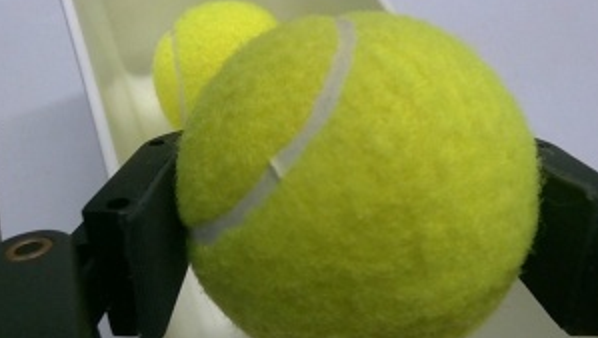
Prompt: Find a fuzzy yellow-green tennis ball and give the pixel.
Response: (x=363, y=189)

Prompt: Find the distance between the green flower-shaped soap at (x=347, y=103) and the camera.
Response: Not in view

